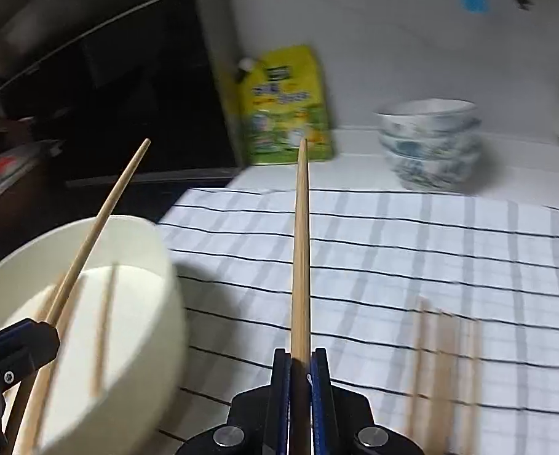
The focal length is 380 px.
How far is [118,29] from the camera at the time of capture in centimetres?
50.6

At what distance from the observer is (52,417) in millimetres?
230

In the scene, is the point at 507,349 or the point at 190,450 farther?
the point at 507,349

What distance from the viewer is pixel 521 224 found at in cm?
32.6

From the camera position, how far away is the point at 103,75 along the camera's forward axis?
1.870ft

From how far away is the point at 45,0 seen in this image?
0.517 meters

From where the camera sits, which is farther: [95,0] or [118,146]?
[118,146]

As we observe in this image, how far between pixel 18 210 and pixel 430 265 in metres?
0.466

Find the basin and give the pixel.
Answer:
(148, 324)

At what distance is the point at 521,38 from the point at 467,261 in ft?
1.035

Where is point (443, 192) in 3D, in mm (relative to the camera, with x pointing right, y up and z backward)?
(188, 44, -408)

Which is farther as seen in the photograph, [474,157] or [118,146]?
[118,146]

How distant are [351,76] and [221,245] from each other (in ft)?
0.993

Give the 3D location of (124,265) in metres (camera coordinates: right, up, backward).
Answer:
(-0.166, -0.036, -0.379)

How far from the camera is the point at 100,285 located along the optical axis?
36.1 centimetres

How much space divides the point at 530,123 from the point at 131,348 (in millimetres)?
541

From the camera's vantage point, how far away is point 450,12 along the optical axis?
1.298 ft

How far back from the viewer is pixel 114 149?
664 mm
